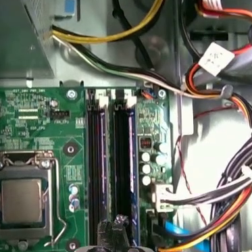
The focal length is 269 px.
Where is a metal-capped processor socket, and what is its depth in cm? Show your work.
Pixel: (22, 201)
Edge pixels: (21, 179), (21, 225)
Size in the image = 225 - 179 = 46 px
Physical size: about 3.5 cm
Distance = focal length * physical size / size in the image = 269 * 3.5 / 46 = 20.5 cm
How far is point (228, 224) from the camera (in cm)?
16.5
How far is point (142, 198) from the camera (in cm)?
21.2
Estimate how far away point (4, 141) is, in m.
0.21
